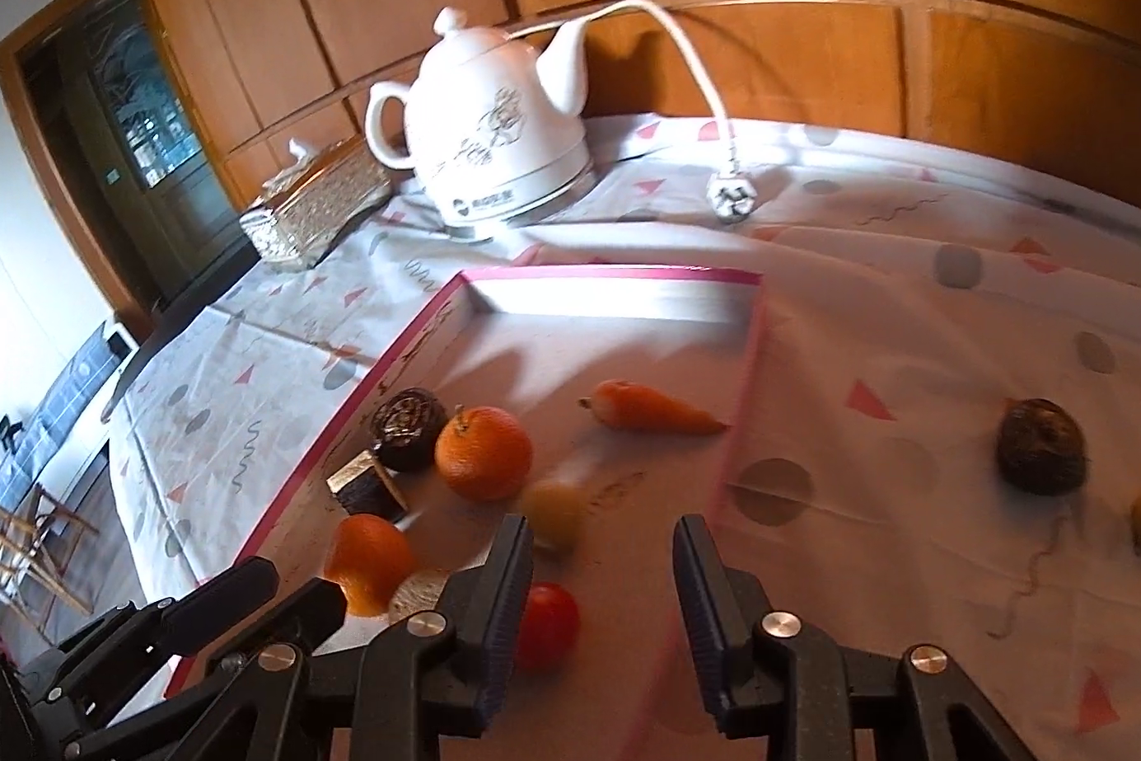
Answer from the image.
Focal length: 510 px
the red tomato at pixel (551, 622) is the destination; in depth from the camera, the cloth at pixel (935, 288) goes closer
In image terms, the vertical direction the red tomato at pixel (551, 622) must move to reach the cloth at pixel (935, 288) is up.
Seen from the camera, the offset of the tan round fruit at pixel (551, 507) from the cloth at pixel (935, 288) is 21 centimetres to the left, 10 centimetres down and 6 centimetres back.
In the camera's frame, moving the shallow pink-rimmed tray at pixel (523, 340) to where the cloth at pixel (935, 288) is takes 23 centimetres to the right, 3 centimetres up and 5 centimetres back.
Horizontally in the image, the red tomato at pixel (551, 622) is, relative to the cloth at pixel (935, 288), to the left.
